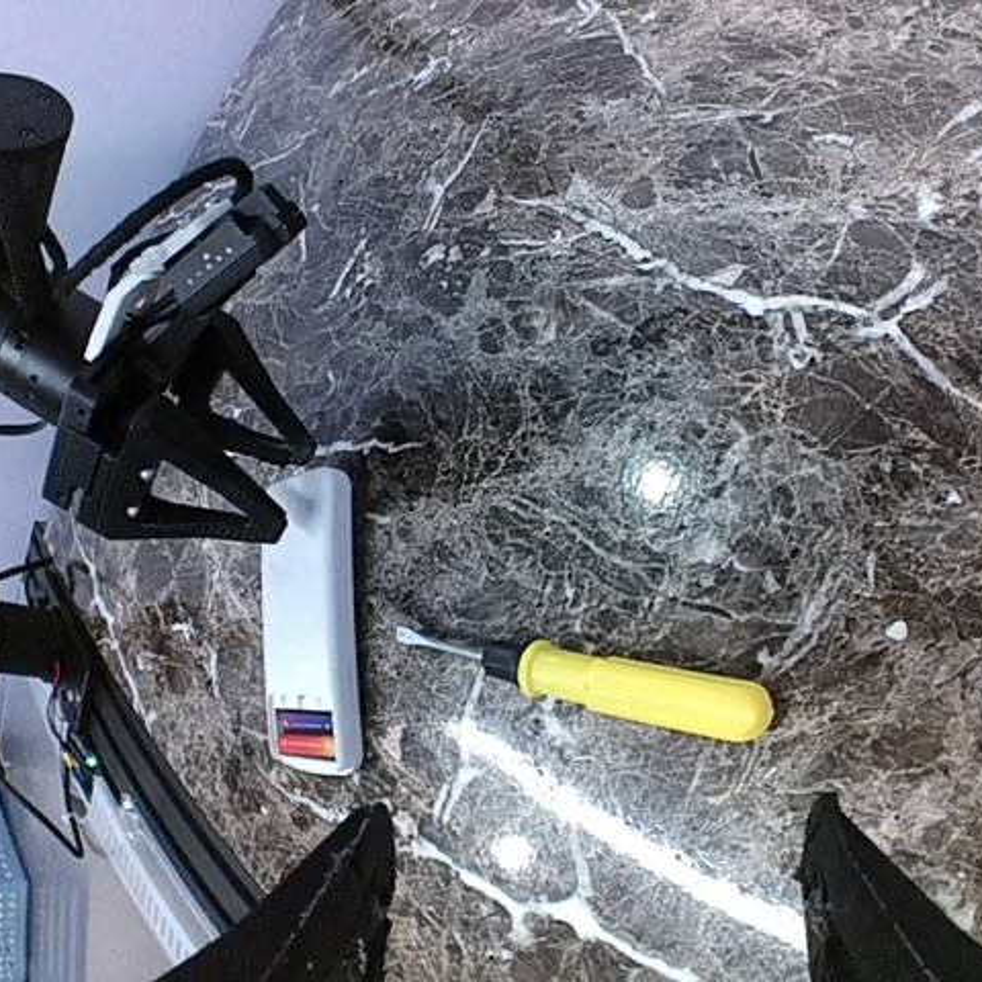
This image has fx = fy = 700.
Operator question: is the yellow-handled screwdriver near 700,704 on the right of the gripper? Return a boolean. Answer: true
distance gripper fingertips→the remote near 309,608? In cm, please. Digits only. Answer: 22.6
